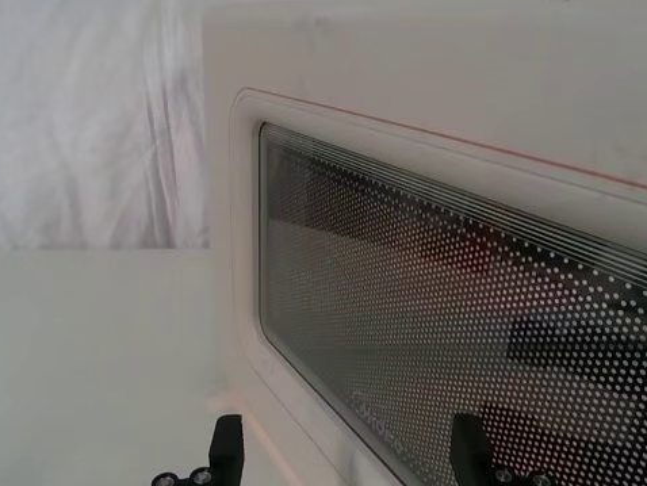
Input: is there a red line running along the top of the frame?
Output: yes, there is
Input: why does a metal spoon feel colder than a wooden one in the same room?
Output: metal conducts heat away from your hand faster than wood does.
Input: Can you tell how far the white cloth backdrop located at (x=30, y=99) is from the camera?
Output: 23.9 inches.
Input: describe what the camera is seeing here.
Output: a pale appliance door, which looks like a toy or small microwave, fills most of the right side, with a dark dotted window and a thin red line above it. behind it on the left there's a wrinkled white cloth above a plain pale surface. two black gripper fingertips poke in at the bottom edge.
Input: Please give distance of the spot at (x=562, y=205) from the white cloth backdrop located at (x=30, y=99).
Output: 25.0 inches.
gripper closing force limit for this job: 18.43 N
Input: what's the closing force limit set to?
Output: 18.43 N
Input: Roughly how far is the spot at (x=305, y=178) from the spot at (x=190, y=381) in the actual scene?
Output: 8.4 inches.
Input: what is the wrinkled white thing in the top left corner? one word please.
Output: cloth
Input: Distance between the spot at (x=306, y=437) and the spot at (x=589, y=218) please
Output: 8.1 inches.
